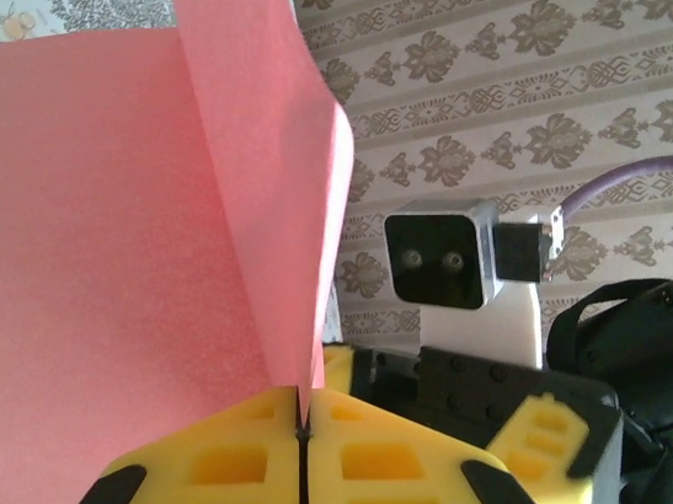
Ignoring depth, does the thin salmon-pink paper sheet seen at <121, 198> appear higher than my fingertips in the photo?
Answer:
yes
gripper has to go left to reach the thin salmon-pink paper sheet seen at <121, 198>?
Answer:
yes
